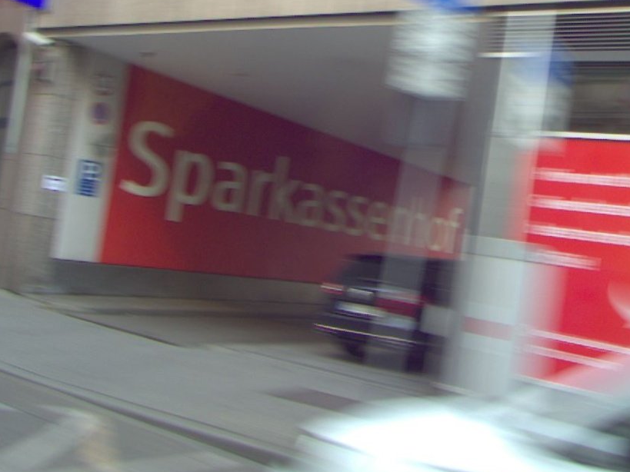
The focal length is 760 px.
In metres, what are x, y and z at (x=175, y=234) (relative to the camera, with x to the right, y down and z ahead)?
(-2.63, -0.04, 15.27)

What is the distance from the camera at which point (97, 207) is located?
13.9 m

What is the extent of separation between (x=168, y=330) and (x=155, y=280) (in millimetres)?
3126

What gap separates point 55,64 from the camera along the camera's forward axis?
1321cm

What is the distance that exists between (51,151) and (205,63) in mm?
2868

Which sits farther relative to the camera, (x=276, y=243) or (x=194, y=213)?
(x=276, y=243)

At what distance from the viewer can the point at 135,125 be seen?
14.3 metres

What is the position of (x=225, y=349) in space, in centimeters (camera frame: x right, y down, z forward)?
(-112, 141, 1009)

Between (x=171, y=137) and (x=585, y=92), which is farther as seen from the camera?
(x=171, y=137)

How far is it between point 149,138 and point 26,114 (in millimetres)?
2068

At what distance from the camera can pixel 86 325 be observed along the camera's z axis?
37.2 ft

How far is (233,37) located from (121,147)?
4.19 metres

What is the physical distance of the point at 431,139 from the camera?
5610 millimetres

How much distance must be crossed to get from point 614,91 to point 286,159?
32.4 ft

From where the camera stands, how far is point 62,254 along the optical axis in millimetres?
13539

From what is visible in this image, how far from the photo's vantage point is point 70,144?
528 inches

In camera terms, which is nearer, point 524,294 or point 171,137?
point 524,294

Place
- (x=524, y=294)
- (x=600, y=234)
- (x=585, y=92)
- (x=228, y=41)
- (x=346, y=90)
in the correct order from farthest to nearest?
(x=346, y=90), (x=228, y=41), (x=585, y=92), (x=600, y=234), (x=524, y=294)

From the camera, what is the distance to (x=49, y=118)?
1318cm

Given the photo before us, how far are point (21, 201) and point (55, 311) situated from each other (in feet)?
6.92

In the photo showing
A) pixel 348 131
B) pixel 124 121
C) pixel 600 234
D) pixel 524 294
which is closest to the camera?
pixel 524 294

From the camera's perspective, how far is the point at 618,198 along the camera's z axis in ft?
22.9

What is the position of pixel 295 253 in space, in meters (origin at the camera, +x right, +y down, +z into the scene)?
(-0.42, 0.38, 17.91)
